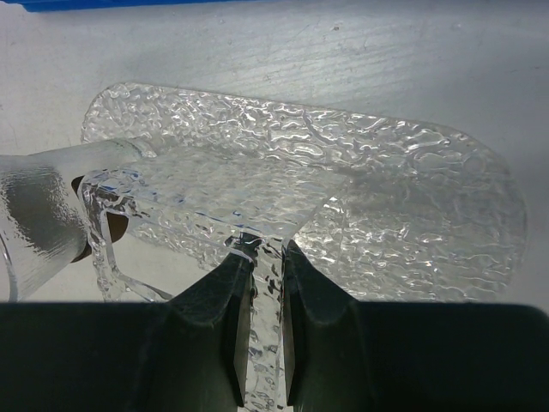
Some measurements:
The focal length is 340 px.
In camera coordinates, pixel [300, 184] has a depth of 17.2 centimetres.
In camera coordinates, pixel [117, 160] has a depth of 21.1 centimetres.
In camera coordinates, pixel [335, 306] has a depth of 7.5 centimetres.
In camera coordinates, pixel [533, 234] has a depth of 16.0 centimetres.
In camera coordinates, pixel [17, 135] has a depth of 28.8 centimetres.
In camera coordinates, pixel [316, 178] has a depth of 18.1 centimetres.
